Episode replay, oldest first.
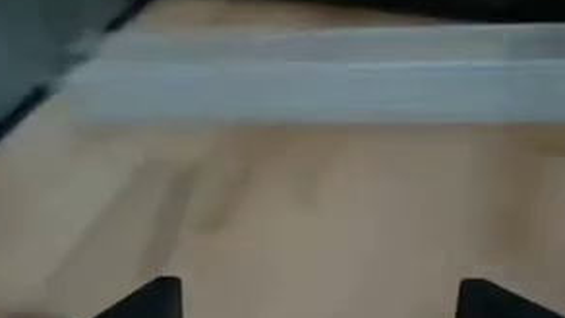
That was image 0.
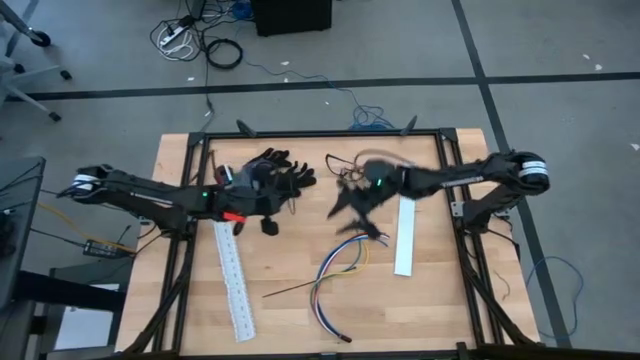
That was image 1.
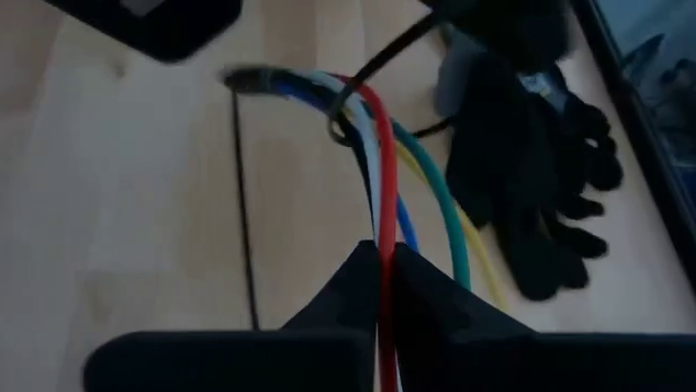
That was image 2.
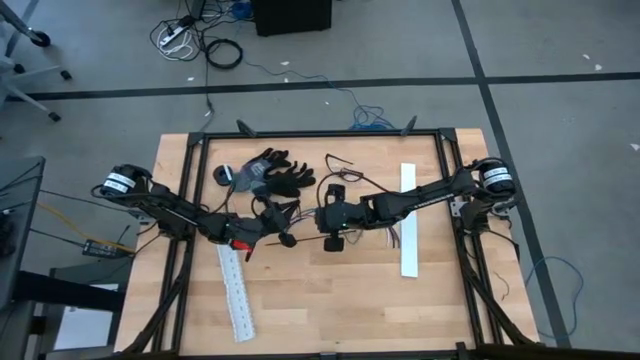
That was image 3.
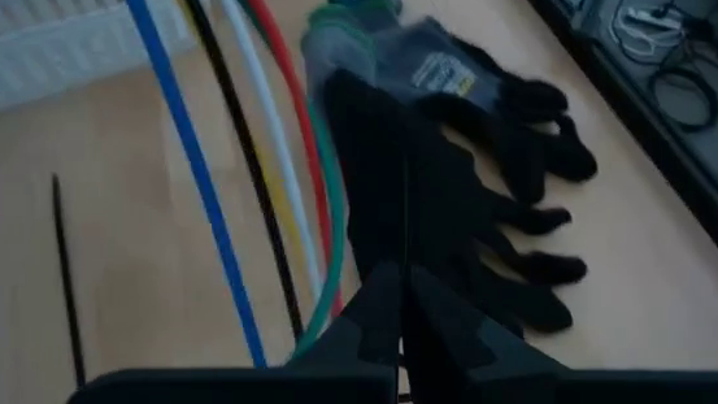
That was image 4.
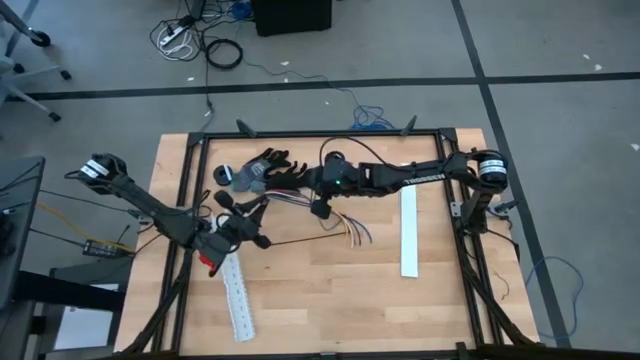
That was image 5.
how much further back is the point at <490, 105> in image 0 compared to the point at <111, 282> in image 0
The point at <490, 105> in image 0 is farther by 0.064 m.
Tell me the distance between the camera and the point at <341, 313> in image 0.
Maybe 0.333 m.
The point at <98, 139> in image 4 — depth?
0.282 m, roughly.
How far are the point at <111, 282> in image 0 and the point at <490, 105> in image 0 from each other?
Somewhere around 0.269 m.
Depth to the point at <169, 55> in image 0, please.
It's roughly 0.483 m from the lens.
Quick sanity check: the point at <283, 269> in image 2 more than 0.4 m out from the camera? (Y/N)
N
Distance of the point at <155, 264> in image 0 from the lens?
Somewhere near 0.370 m.
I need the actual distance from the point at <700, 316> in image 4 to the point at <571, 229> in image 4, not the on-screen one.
I get 0.090 m.
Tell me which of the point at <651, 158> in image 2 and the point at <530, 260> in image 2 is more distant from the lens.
I think the point at <651, 158> in image 2.
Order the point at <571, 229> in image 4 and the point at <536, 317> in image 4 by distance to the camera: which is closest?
Going with the point at <536, 317> in image 4.
